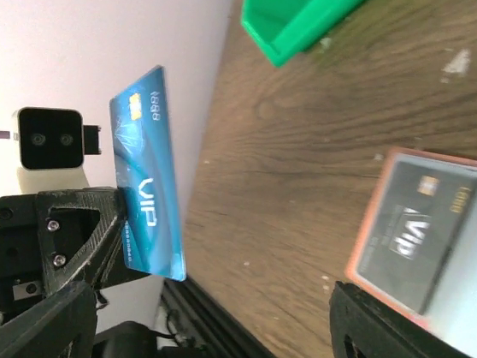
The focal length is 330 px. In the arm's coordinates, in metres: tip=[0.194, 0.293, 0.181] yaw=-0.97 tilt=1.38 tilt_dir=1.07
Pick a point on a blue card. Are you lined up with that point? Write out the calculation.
Blue card: at (142, 144)
Going straight down, the gripper lands: right of the image
Error right in the image ≈ -0.022 m
Error up in the image ≈ 0.070 m
Image right, in the arm's axes = (cos(yaw), sin(yaw)) = (cos(-0.97), sin(-0.97)) = (0.565, -0.825)
Image up, in the arm's axes = (-sin(yaw), cos(yaw)) = (0.825, 0.565)
Move = error right × image right + error up × image up = -0.022 × (0.565, -0.825) + 0.070 × (0.825, 0.565) = (0.045, 0.058) m
Target = tip + move = (0.194, 0.293) + (0.045, 0.058) = (0.239, 0.351) m
Length of the move = √(0.045² + 0.058²) = 0.073 m
Lined up (within 0.02 m)? 0.073 ≥ 0.02, so no
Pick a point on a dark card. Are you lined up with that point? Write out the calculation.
Dark card: at (425, 204)
Going straight down, the gripper lands: right of the image
Error right in the image ≈ -0.021 m
Error up in the image ≈ 0.083 m
Image right, in the arm's axes = (cos(yaw), sin(yaw)) = (cos(-0.97), sin(-0.97)) = (0.565, -0.825)
Image up, in the arm's axes = (-sin(yaw), cos(yaw)) = (0.825, 0.565)
Move = error right × image right + error up × image up = -0.021 × (0.565, -0.825) + 0.083 × (0.825, 0.565) = (0.057, 0.064) m
Target = tip + move = (0.194, 0.293) + (0.057, 0.064) = (0.251, 0.357) m
Length of the move = √(0.057² + 0.064²) = 0.086 m
Lined up (within 0.02 m)? 0.086 ≥ 0.02, so no
